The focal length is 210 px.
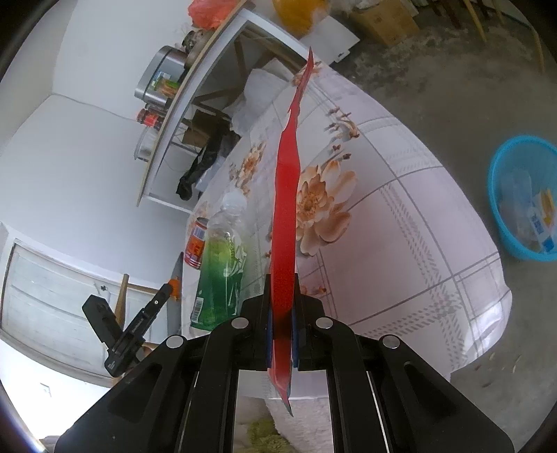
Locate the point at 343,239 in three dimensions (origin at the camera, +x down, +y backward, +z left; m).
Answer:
(0.009, -0.193, -0.055)

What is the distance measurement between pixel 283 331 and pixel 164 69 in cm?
92.7

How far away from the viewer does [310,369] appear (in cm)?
6.5

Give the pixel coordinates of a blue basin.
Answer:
[522, 195]

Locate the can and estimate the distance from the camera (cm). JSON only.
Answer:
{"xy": [197, 244], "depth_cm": 38.1}

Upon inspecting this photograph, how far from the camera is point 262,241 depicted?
12.04 inches

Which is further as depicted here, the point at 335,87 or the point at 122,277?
the point at 122,277

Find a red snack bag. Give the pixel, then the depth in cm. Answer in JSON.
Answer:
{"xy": [287, 195], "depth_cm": 8.6}

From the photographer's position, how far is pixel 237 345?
0.069 metres

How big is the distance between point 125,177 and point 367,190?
210.8 centimetres

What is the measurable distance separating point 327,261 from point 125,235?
179.7 cm

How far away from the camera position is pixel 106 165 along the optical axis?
1.430 meters

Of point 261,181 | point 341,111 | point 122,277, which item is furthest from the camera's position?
point 122,277

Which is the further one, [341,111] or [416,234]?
[341,111]

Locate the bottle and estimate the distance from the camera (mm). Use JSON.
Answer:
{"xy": [223, 265], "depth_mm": 289}

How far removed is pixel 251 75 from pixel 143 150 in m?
0.831

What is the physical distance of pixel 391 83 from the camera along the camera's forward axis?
29.52 inches

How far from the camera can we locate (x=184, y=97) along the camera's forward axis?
24.78 inches

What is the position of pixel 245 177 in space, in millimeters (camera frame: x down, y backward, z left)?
(-109, -436, 82)

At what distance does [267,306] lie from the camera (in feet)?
0.296

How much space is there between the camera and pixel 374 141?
0.199 metres
